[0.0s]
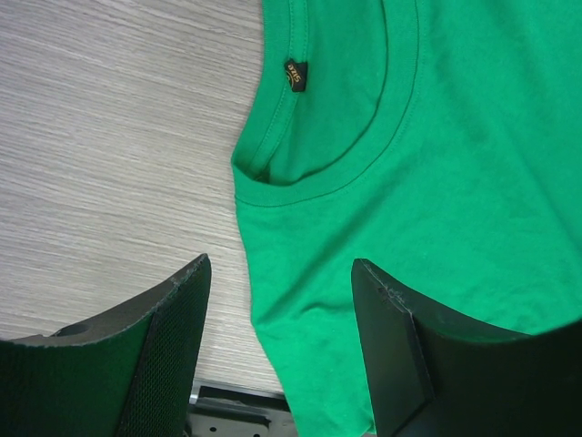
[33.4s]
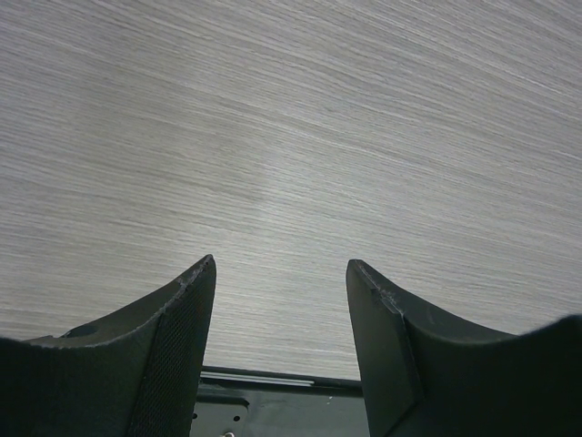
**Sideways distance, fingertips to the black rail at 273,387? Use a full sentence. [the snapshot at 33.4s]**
The arm's lateral step to align the jaws with the black rail at 273,387 is 0.6 inches left.

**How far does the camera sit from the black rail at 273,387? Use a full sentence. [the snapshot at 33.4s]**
The estimated depth of the black rail at 273,387 from the camera is 13.6 inches.

